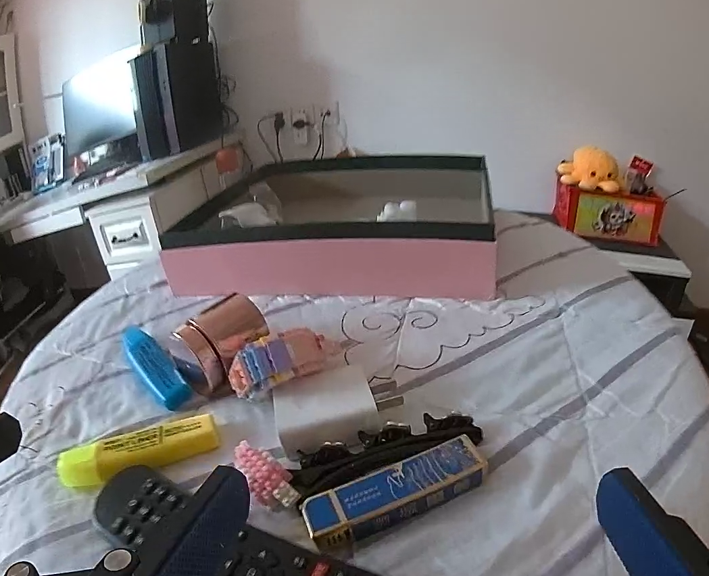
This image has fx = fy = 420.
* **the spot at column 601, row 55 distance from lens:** 101.2 centimetres
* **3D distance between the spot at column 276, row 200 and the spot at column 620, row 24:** 128.1 centimetres
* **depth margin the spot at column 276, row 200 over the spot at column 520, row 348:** 21.0 centimetres
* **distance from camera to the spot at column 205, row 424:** 20.3 centimetres
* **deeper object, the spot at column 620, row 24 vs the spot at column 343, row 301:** the spot at column 620, row 24
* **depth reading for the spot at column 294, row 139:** 141.3 centimetres
